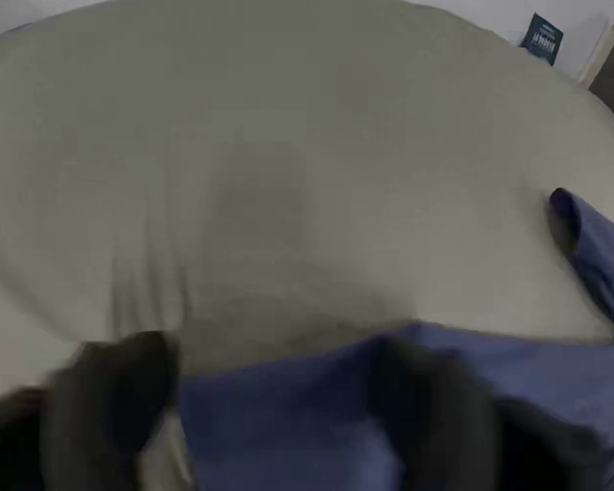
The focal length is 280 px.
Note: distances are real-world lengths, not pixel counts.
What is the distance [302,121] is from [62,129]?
210 millimetres

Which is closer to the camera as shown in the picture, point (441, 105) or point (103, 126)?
point (103, 126)

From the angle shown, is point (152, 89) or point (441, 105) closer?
point (152, 89)

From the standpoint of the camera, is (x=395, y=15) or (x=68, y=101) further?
(x=395, y=15)

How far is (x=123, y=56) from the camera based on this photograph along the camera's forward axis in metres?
0.223

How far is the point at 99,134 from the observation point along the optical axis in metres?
0.163

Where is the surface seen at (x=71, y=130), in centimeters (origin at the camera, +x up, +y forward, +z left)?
(9.4, 16.1, 19.8)

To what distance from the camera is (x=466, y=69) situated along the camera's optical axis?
29.1 cm

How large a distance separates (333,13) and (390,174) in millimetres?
345

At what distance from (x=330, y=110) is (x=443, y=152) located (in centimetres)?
9.6

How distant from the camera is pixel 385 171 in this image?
0.180 meters

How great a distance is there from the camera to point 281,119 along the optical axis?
186 mm

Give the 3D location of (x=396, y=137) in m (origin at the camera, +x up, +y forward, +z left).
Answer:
(0.080, 0.194, -0.070)

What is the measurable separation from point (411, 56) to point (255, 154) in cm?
26.5

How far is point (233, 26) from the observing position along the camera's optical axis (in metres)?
0.271

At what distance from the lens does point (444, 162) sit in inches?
7.64

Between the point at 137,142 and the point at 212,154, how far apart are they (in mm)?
61

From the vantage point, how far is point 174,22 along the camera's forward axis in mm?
279

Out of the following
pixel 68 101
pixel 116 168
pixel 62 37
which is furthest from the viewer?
pixel 62 37

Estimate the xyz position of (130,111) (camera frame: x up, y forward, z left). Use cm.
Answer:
(10.8, 17.6, 14.3)

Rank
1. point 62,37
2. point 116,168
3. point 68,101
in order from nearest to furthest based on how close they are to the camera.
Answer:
point 116,168 → point 68,101 → point 62,37

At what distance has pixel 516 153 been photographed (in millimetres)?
216

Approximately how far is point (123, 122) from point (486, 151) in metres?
0.310
